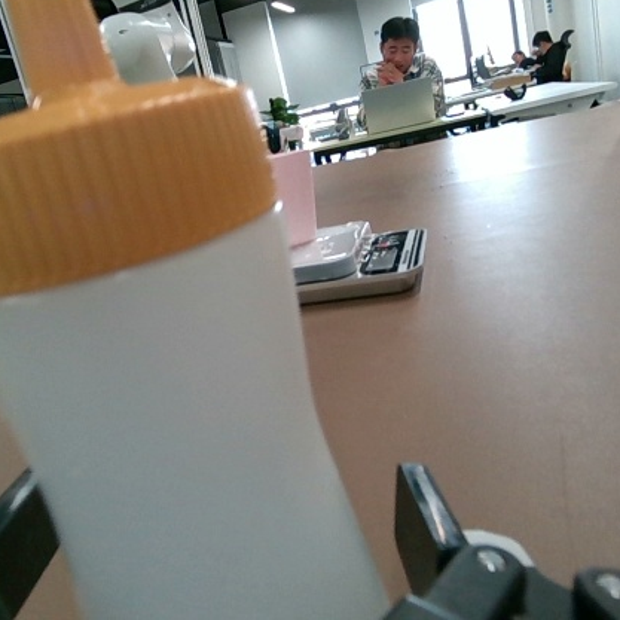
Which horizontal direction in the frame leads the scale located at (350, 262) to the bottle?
left
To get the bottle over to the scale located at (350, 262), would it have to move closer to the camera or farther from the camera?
farther
